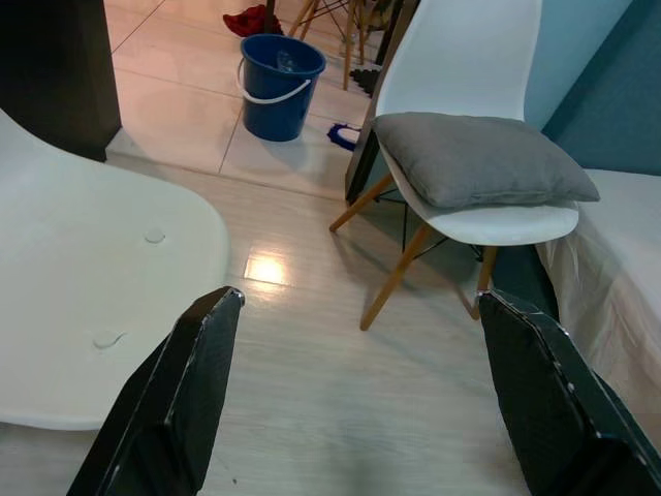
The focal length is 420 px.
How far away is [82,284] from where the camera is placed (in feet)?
1.833

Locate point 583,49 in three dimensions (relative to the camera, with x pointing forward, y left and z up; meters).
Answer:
(0.991, -0.599, 0.464)

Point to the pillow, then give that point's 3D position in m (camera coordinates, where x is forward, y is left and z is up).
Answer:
(477,159), at (0.787, -0.275, 0.160)

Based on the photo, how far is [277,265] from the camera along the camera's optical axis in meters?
1.155

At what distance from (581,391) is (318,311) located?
1.030m

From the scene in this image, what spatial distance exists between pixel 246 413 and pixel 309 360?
18.6 cm

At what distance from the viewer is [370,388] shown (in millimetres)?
977

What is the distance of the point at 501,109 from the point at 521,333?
1044 millimetres

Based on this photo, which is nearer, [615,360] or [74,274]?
[74,274]

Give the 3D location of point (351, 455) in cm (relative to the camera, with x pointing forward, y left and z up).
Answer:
(86.8, -4.4, -43.3)

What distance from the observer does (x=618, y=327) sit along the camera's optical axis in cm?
84.5

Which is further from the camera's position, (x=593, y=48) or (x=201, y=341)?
(x=593, y=48)

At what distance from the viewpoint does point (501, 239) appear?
0.826 meters

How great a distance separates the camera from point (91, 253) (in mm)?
594

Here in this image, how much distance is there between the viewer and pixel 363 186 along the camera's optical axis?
1.364 m

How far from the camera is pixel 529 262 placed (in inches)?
44.99

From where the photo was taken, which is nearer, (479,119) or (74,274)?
(74,274)
